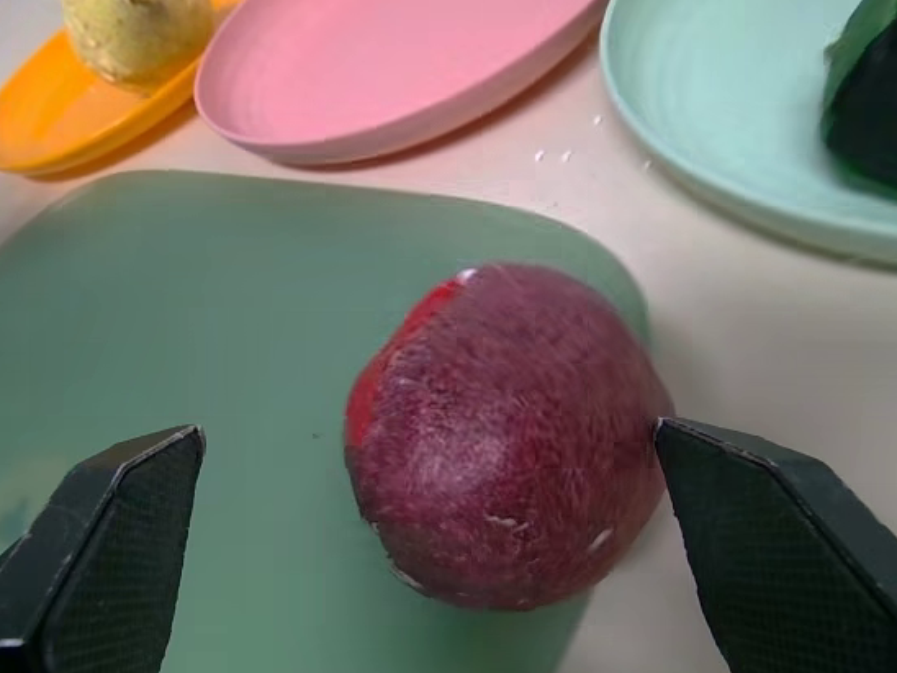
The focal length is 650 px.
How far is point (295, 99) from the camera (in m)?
0.278
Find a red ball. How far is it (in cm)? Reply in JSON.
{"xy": [509, 439], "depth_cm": 9.4}
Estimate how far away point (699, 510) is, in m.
0.087
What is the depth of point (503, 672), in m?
0.125
